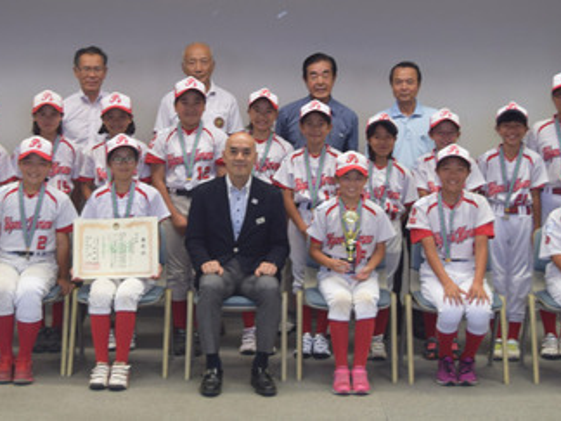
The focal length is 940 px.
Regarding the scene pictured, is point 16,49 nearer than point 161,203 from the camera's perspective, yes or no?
No

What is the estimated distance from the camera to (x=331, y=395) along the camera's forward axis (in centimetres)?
484

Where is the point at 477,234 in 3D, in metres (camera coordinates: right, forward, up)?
(1.09, 5.26, -0.13)

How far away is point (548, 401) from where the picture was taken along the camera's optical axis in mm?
4778

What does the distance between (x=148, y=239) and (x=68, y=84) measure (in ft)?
7.11

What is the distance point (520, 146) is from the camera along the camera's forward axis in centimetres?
566

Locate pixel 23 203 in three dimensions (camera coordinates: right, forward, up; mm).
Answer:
(-1446, 5272, 39)

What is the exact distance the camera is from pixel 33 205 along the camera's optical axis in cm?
529

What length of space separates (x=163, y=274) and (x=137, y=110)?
1.94 meters

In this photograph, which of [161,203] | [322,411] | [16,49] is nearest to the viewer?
[322,411]

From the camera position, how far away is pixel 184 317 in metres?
5.72

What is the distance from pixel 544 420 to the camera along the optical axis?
4.45m

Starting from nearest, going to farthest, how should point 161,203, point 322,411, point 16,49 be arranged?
point 322,411 < point 161,203 < point 16,49

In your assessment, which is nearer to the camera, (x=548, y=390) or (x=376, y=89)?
(x=548, y=390)

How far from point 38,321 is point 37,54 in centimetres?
253

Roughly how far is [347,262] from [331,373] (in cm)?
63

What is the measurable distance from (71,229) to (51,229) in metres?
0.12

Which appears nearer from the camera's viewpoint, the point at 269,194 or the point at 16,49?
the point at 269,194

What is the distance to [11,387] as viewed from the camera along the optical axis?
16.1 ft

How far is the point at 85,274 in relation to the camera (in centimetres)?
513

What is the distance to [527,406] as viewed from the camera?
15.3 ft

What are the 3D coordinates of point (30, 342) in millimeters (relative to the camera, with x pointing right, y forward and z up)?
(-1345, 5040, -707)

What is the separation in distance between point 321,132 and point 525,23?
2.19m
